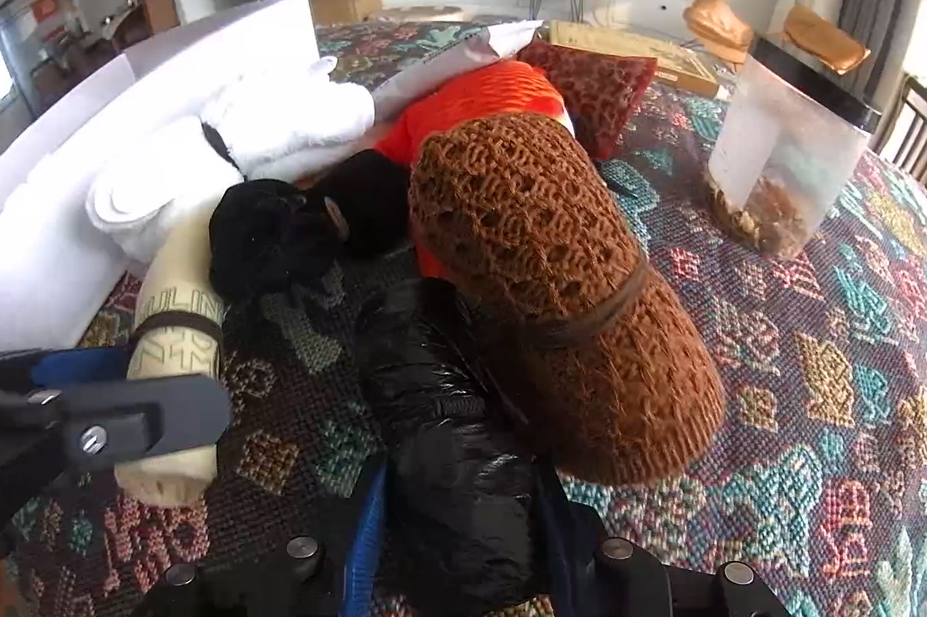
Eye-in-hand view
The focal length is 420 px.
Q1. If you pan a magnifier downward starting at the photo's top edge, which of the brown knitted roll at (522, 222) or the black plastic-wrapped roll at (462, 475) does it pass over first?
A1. the brown knitted roll

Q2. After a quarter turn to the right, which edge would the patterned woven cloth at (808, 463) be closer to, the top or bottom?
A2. bottom

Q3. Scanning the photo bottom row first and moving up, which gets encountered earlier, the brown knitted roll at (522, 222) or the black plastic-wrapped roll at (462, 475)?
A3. the black plastic-wrapped roll

